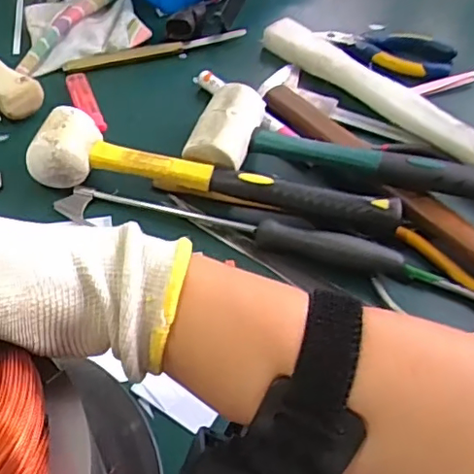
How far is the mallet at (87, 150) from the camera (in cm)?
45.0
